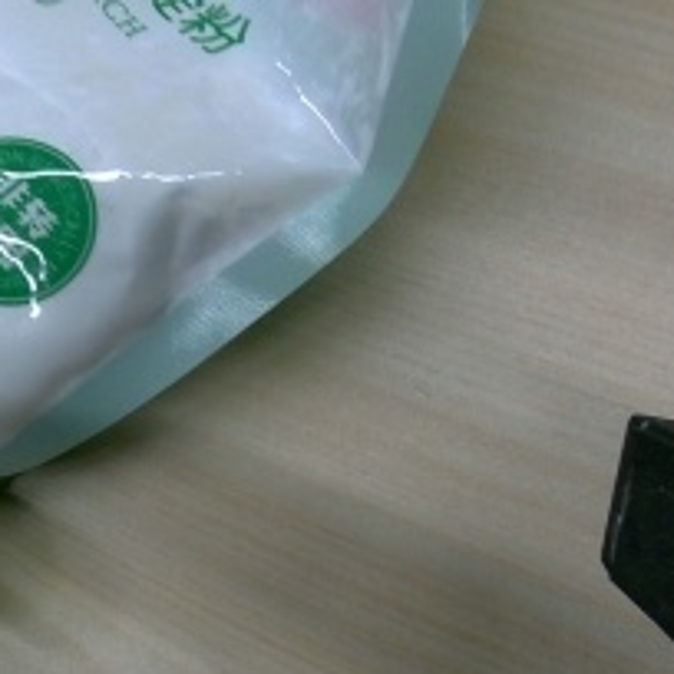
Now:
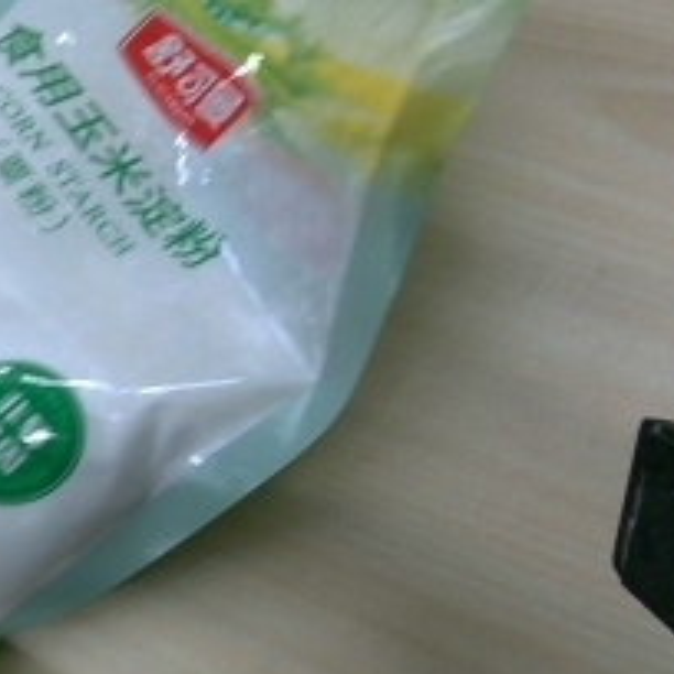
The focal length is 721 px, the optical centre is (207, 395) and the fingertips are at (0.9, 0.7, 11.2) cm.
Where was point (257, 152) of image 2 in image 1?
out of view
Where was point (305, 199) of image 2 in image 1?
out of view
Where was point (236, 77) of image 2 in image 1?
out of view
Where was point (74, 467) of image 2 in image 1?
[85, 261]
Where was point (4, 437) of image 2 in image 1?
[1, 225]
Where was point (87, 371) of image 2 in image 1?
[97, 152]
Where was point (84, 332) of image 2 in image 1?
[91, 110]
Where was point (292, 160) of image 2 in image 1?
out of view
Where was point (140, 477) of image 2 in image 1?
[161, 277]
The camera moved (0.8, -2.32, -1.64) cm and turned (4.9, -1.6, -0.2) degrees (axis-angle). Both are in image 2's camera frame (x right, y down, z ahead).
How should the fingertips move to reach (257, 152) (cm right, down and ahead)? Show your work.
In image 1: out of view, so can't triangulate
Depth ≈ 15.3 cm
Right of the camera = (x − centre x) × depth ÷ focal length = (257 − 207) × 15.3 ÷ 721 = 1.1 cm
Down from the camera = (y − centre y) × depth ÷ focal length = (152 − 395) × 15.3 ÷ 721 = -5.2 cm
From the fingertips = (right, down, depth) − fingertips = (1.1, -5.2, 15.3) − (0.9, 0.7, 11.2) = (0.2, -5.9, 4.1) cm
Between the fingers? no
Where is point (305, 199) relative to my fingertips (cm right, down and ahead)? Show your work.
In image 1: out of view, so can't triangulate
Depth ≈ 14.6 cm
Right of the camera = (x − centre x) × depth ÷ focal length = (305 − 207) × 14.6 ÷ 721 = 2.0 cm
Down from the camera = (y − centre y) × depth ÷ focal length = (199 − 395) × 14.6 ÷ 721 = -4.0 cm
From the fingertips = (right, down, depth) − fingertips = (2.0, -4.0, 14.6) − (0.9, 0.7, 11.2) = (1.1, -4.7, 3.4) cm
Between the fingers? no
